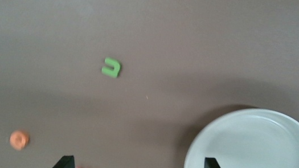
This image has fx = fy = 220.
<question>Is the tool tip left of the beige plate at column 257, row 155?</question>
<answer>Yes</answer>
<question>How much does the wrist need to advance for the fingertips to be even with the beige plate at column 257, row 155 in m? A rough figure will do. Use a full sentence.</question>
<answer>The beige plate at column 257, row 155 lies ahead of the gripper tips, along the gripper axis, by 0.17 metres.</answer>
